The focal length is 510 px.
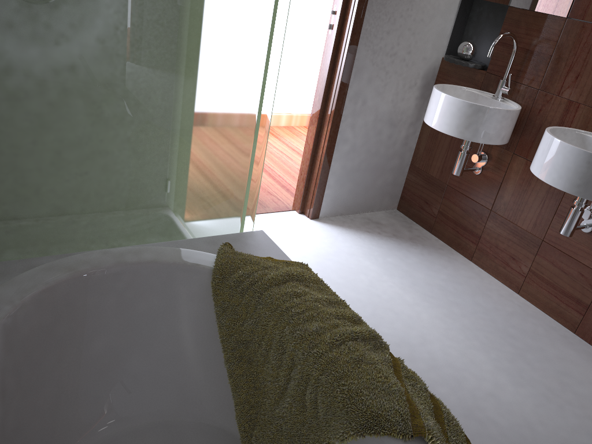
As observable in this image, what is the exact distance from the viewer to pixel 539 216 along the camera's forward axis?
245 centimetres

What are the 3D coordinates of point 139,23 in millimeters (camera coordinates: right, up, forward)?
(-381, 483, 1250)

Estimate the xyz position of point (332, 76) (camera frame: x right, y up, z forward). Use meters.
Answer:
(0.18, 0.74, 2.62)

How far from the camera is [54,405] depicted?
1.29 m

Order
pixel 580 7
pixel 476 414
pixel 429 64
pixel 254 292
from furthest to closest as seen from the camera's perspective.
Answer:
pixel 429 64
pixel 580 7
pixel 476 414
pixel 254 292

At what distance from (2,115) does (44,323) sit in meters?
0.50

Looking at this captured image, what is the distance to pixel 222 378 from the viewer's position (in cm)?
148

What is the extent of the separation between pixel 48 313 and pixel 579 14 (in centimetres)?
234

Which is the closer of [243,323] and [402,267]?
[243,323]

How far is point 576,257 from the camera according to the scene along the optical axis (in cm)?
232

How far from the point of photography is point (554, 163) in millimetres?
1934

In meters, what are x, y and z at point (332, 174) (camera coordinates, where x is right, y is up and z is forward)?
(0.20, 0.26, 2.84)

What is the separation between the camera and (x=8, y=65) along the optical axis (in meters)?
1.15

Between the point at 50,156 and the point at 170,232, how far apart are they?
0.42 m

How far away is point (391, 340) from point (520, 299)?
0.88 m

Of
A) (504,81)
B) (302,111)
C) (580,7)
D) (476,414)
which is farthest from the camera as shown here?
(302,111)

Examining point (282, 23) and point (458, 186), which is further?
point (458, 186)

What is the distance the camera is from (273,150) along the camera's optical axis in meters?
3.82

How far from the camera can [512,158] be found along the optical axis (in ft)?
8.33

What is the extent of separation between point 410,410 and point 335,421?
0.16 m

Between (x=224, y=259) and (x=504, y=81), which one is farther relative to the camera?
(x=504, y=81)

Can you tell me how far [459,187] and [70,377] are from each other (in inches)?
86.4

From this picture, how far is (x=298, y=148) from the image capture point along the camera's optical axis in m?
3.96
